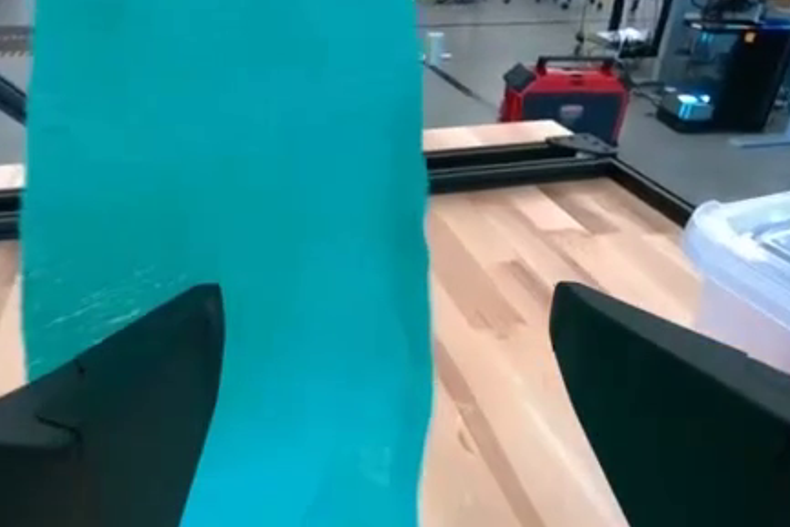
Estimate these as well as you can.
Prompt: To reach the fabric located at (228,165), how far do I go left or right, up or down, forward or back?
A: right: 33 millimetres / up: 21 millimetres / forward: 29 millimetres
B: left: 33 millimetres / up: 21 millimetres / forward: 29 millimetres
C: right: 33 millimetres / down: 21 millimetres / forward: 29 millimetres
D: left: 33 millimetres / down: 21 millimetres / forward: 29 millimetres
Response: B: left: 33 millimetres / up: 21 millimetres / forward: 29 millimetres

